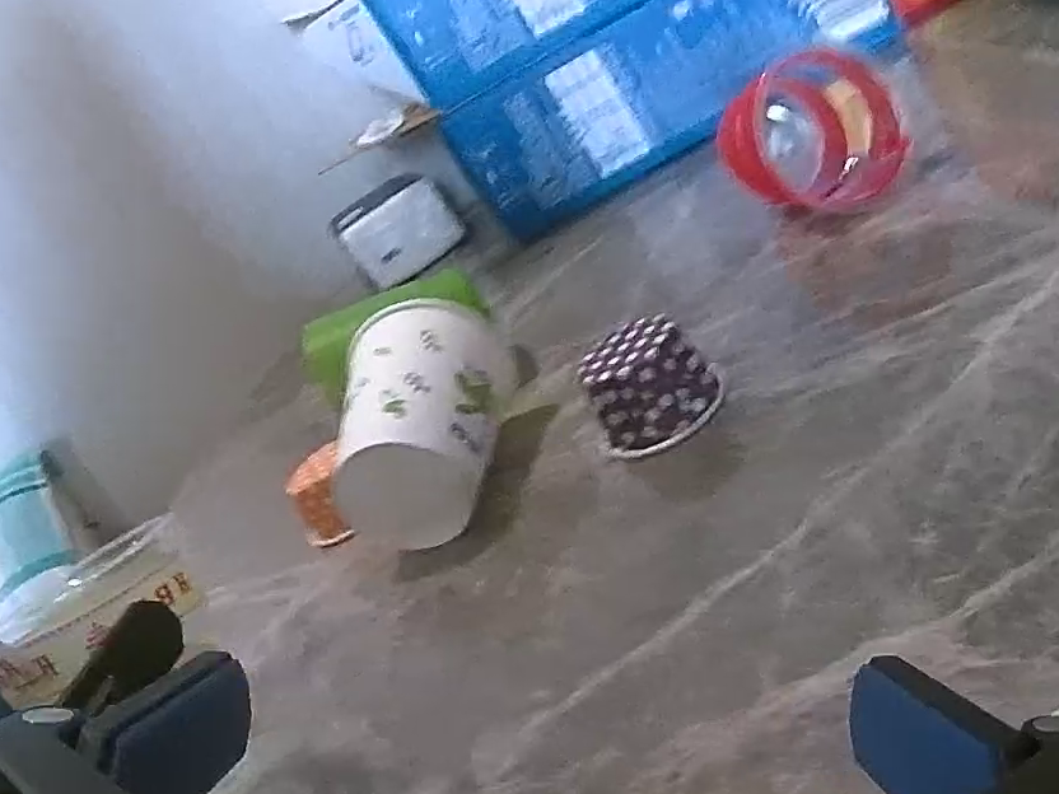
Planning a pinch grasp on the dotted dark cup near (x=644, y=386): how wide is it?
Options: 4.3 centimeters | 8.7 centimeters

4.3 centimeters

Measure the straight-line distance from the red cup near (x=812, y=131) to the white paper cup near (x=415, y=421).
Options: 13.0 centimeters | 20.5 centimeters | 5.3 centimeters | 8.3 centimeters

20.5 centimeters

